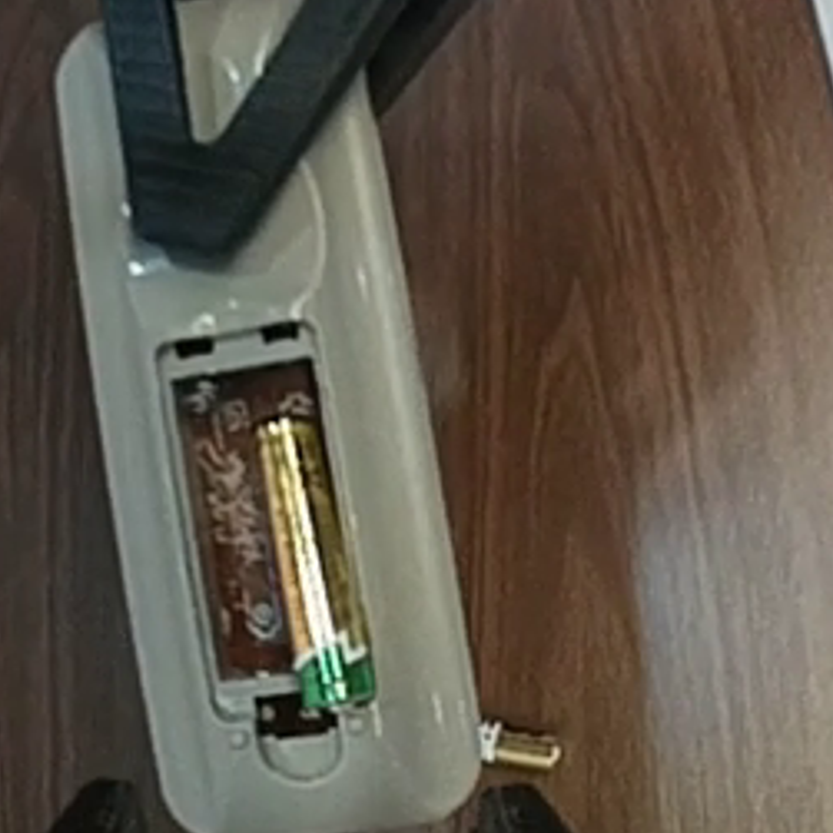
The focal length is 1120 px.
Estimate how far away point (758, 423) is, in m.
0.273
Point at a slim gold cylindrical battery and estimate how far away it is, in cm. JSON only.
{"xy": [330, 638], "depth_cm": 15.0}
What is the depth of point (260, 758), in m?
0.149
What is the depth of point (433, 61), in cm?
35.5
